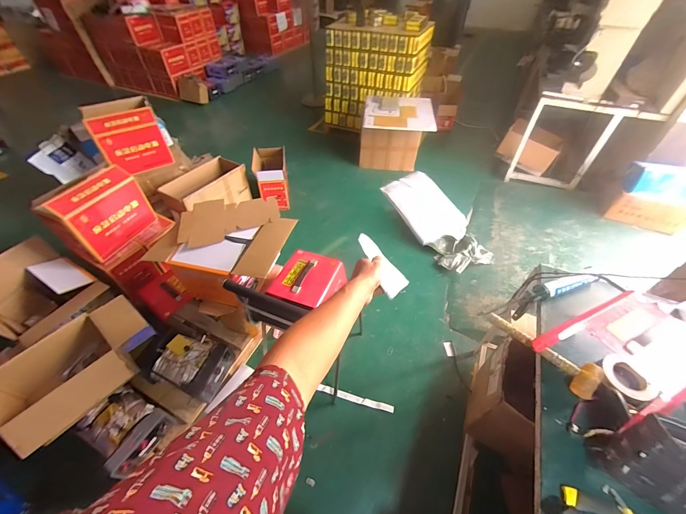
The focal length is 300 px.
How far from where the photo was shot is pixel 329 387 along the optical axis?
58.25 inches

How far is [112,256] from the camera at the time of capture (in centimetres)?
149.0

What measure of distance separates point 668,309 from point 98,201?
2.239m

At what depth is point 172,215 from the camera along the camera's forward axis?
83.20 inches

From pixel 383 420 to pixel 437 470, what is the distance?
29.4 centimetres

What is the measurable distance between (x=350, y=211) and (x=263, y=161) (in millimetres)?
869

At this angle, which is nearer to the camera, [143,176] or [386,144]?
[143,176]

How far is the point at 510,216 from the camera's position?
230.6cm

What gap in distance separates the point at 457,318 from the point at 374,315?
49.5 cm

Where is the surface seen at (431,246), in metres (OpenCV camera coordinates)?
(0.638, -0.077, 2.138)

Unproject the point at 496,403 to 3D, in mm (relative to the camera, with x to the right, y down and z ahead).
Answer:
(527, 505, 1017)

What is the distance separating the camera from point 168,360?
1.283m

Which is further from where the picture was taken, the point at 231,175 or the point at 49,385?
the point at 231,175

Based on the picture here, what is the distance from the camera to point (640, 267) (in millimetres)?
1810

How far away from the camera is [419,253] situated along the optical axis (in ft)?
6.962

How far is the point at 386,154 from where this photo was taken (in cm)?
277.9

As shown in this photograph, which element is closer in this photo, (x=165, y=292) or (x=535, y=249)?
(x=165, y=292)

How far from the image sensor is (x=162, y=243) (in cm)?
133.6

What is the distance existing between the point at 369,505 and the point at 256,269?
1.079 metres

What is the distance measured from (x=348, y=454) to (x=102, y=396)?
980mm

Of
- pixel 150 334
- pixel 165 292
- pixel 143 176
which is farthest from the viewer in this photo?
pixel 143 176

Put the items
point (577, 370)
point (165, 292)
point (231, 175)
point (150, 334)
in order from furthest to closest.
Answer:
point (231, 175), point (165, 292), point (150, 334), point (577, 370)

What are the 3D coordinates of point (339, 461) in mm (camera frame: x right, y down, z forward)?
(-16, 889, 1285)
